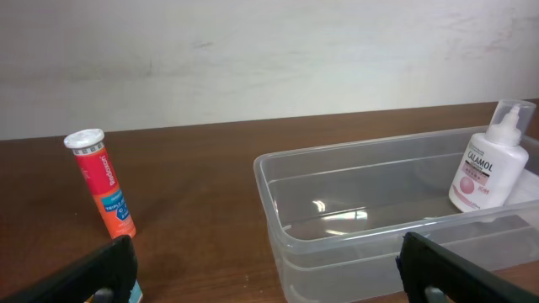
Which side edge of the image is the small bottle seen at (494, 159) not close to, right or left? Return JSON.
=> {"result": "left"}
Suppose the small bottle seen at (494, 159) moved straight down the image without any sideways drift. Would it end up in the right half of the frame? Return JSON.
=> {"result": "yes"}
